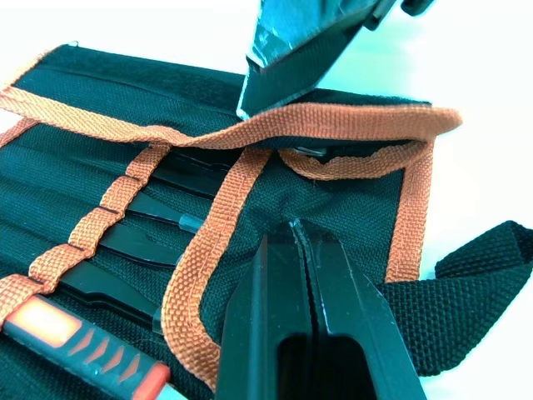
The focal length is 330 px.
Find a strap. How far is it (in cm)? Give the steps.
Pixel: (475, 283)
Edges: (451, 254), (489, 330)
Span in the image = √((489 - 451)² + (330 - 254)²) = 85 px
Physical span ≈ 2.2 cm
Distance from the camera = focal length · physical span / span in the image = 330 · 2.2 / 85 = 8.5 cm
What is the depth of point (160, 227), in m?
0.105
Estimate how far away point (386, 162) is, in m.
0.110
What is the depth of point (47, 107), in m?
0.124
